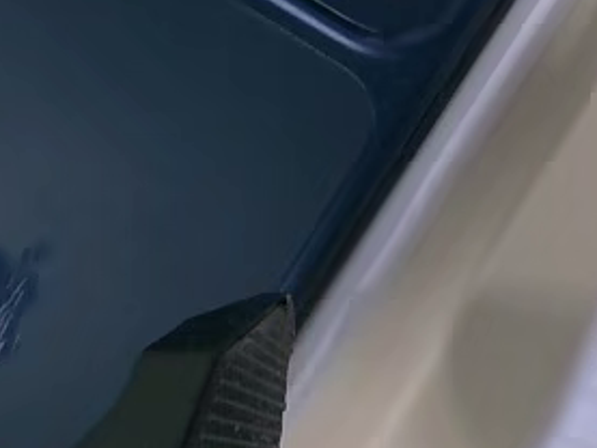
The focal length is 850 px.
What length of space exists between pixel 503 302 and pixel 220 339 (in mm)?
83

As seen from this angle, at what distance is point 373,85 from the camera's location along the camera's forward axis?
0.417 feet

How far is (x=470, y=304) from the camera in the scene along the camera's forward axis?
0.153 metres

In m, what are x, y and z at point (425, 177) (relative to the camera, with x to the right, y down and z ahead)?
(0.021, -0.008, 0.137)

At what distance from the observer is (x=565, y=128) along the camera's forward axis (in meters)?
0.153

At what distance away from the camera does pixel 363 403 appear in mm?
156

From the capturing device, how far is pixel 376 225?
0.134 m

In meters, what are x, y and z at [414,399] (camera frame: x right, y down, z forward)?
(0.021, 0.032, 0.154)

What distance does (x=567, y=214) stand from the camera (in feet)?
0.493

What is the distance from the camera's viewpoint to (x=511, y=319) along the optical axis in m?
0.151

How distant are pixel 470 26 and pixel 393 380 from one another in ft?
0.216

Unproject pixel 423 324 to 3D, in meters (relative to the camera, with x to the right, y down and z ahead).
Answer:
(0.023, 0.019, 0.155)

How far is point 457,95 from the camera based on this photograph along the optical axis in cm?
13.3

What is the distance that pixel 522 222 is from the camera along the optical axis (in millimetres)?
153
